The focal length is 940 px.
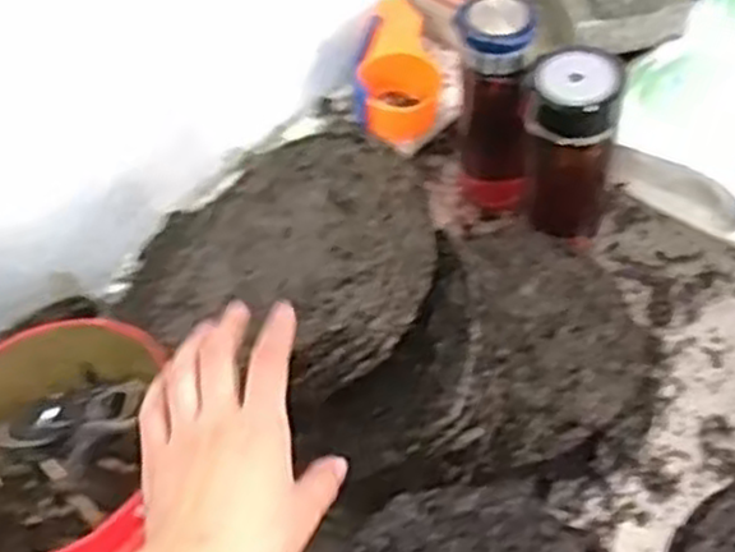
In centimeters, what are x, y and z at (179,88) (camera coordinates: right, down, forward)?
(-16.5, -16.4, 85.6)

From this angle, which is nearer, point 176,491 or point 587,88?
point 176,491

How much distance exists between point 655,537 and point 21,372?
1.538 feet

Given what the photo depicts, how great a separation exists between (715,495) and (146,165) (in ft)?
1.829

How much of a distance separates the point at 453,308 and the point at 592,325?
0.172 m

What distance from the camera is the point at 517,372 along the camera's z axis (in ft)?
2.352

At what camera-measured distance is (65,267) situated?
0.847m

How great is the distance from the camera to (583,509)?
707 millimetres

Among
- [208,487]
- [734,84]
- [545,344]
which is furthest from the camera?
[734,84]

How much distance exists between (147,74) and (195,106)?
5.7cm

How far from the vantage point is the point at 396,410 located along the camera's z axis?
0.601 meters

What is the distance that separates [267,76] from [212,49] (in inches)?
2.79

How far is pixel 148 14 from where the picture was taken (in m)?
0.809

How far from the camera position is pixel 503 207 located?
2.964 feet

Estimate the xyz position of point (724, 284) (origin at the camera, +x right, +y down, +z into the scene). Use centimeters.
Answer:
(31.9, 0.7, 82.8)

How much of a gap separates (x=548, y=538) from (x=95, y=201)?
0.507 m

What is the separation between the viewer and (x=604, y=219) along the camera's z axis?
0.881 meters

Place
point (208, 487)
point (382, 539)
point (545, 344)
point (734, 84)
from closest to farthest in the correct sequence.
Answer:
point (208, 487)
point (382, 539)
point (545, 344)
point (734, 84)

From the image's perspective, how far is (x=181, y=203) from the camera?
35.30 inches

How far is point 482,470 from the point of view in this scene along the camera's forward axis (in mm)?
692

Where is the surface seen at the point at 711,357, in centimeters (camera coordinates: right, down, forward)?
(29.1, 6.8, 78.0)

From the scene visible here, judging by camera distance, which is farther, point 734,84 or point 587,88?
point 734,84

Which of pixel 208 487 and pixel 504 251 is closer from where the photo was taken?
pixel 208 487
